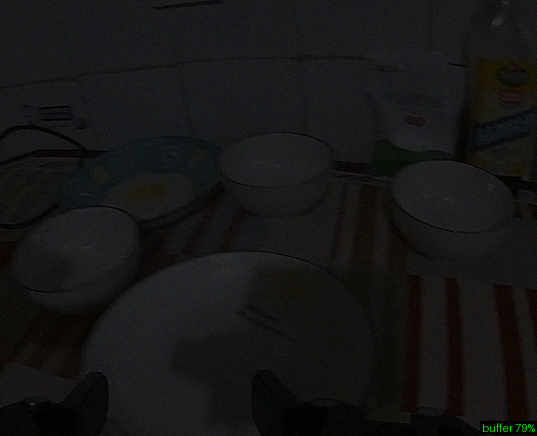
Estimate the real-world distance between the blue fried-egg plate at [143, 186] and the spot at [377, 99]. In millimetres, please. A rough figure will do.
296 mm
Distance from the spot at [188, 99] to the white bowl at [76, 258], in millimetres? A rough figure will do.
265 mm
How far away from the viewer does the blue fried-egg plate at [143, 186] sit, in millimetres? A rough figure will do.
571 mm
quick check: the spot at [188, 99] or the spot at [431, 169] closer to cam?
The spot at [431, 169]
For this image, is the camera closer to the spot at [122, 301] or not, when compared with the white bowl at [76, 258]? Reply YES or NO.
YES
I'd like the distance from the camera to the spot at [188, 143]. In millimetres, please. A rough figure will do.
603 mm
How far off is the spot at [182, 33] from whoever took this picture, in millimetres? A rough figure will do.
544 mm
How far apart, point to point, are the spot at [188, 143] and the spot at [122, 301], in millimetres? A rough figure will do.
291 mm
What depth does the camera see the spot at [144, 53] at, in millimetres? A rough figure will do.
570 mm
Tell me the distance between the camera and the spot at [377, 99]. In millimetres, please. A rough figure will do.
526 mm
